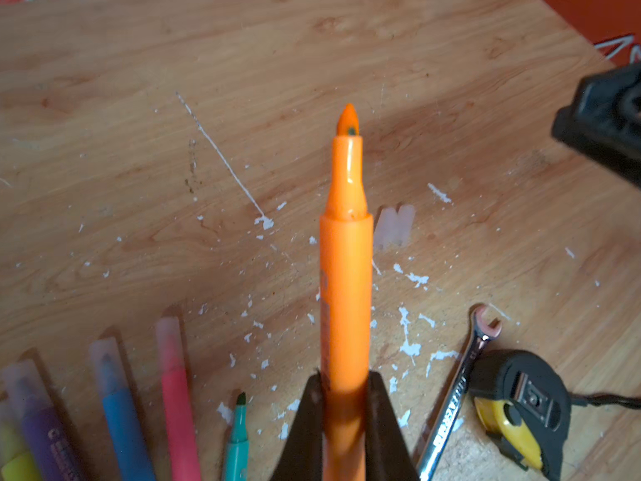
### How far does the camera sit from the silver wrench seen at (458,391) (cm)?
about 20.9 cm

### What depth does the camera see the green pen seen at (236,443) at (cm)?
about 18.8 cm

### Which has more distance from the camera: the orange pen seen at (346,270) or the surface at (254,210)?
the surface at (254,210)

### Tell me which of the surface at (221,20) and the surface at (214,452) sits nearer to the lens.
the surface at (214,452)

